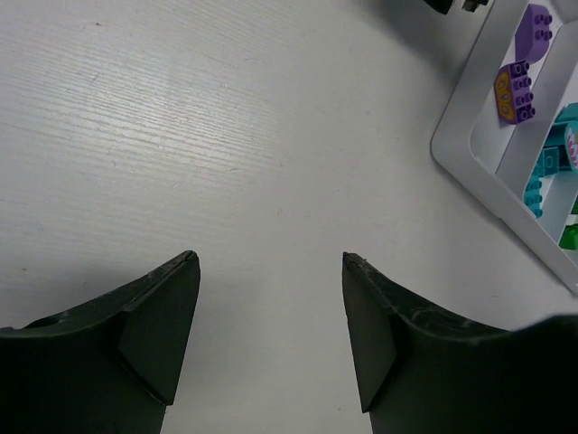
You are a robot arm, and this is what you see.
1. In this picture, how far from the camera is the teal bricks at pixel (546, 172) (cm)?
40.5
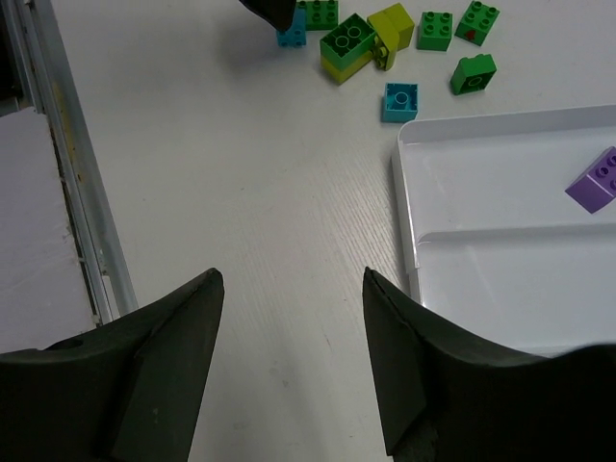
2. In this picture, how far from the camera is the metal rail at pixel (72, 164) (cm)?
40.8
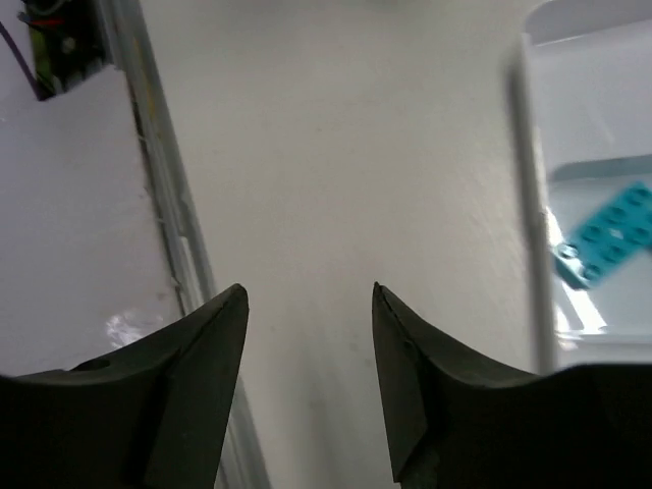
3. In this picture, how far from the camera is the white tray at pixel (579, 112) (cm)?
26.5
